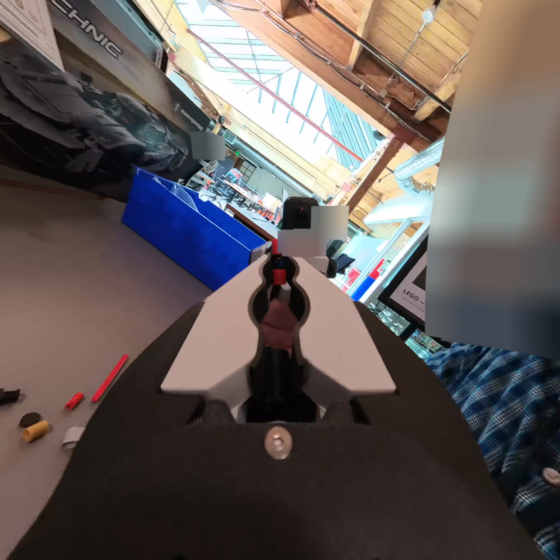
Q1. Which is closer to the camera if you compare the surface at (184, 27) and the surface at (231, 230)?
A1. the surface at (231, 230)

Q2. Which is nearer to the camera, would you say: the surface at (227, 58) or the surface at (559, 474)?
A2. the surface at (559, 474)

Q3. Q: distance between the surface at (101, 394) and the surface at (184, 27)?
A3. 731 centimetres

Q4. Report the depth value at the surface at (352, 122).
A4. 447 centimetres

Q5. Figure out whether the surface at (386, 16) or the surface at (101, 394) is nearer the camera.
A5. the surface at (101, 394)

